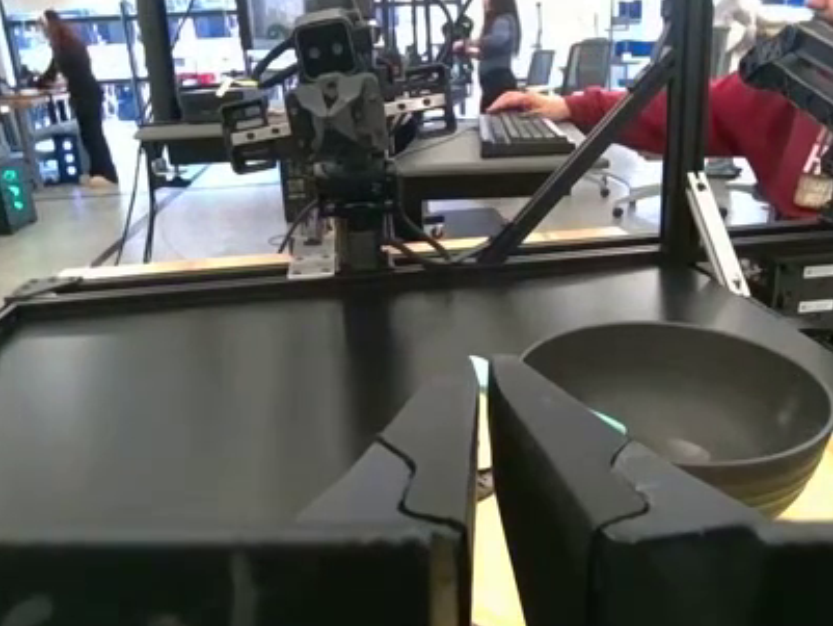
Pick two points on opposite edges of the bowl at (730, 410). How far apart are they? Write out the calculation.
True span ≈ 14.3 cm
Edges: (582, 329), (820, 461)
Apparent span = √((820 − 582)² + (461 − 329)²) = 272 px
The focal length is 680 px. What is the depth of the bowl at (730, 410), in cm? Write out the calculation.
Depth = focal length × true span ÷ apparent span = 680 × 14.3 ÷ 272 = 35.8 cm
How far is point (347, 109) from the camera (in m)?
0.505
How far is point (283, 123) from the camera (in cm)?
54.8
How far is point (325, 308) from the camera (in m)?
0.680
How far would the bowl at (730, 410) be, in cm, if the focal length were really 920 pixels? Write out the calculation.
Depth = focal length × true span ÷ apparent span = 920 × 14.3 ÷ 272 = 48.4 cm
